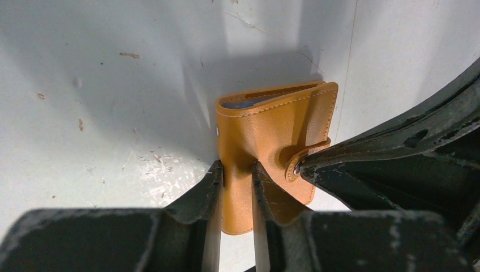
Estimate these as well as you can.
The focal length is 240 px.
How far laterally do the gripper fingers have to travel to be aligned with the wallet? Answer: Right: 1.9 centimeters
How far laterally do the gripper fingers have to travel to be aligned with the strap? Answer: Right: 5.2 centimeters
Tell me how far into the scene the wallet sits, measured from the camera. Answer: 12.9 centimeters
How far must you still advance to be level with the strap? Answer: 1.5 centimeters
